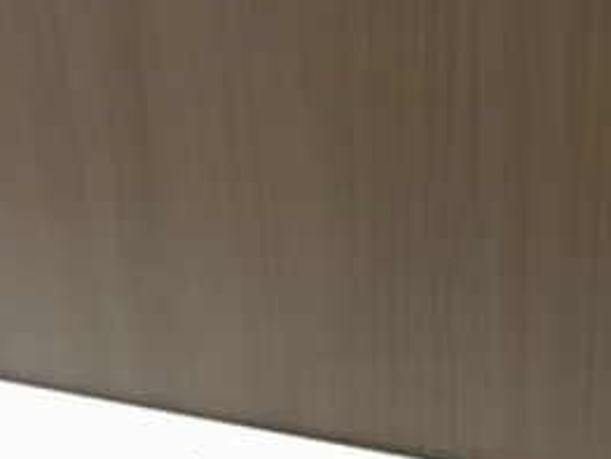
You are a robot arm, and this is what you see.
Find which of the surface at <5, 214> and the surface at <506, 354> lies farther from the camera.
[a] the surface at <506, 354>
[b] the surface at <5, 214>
[b]
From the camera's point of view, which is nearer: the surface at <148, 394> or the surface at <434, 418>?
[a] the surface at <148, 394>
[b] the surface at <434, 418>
[b]
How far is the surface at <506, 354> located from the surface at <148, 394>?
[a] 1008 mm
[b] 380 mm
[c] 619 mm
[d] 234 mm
[d]
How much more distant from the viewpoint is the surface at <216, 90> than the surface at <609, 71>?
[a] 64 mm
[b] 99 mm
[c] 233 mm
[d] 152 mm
[b]
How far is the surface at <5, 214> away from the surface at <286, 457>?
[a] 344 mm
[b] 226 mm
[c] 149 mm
[b]
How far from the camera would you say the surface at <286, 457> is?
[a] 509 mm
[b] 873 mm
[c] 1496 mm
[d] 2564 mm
[a]
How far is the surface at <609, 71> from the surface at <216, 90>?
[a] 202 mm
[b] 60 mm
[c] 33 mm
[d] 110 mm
[a]
